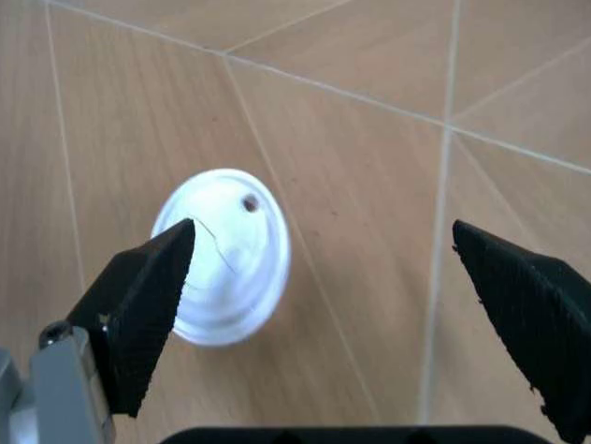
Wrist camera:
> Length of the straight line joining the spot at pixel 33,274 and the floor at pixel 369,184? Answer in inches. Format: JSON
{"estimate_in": 10.3}
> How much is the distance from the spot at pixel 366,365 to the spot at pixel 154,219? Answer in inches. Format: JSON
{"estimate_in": 7.0}
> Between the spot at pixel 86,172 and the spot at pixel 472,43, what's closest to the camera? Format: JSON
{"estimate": "spot at pixel 86,172"}
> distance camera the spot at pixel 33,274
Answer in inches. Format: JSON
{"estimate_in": 8.6}
